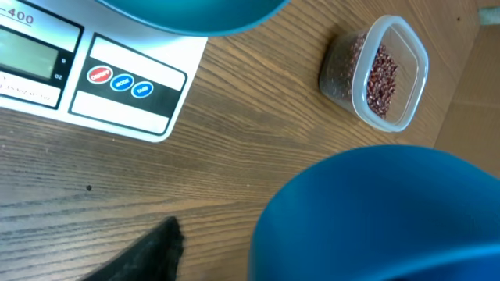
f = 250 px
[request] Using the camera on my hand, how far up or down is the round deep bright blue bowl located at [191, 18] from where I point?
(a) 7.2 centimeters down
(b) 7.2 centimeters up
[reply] (b)
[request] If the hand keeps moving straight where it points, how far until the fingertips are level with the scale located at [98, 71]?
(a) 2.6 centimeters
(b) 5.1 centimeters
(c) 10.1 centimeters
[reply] (c)
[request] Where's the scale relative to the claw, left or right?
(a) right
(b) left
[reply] (b)
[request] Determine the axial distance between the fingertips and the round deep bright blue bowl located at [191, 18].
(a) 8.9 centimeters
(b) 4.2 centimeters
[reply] (a)
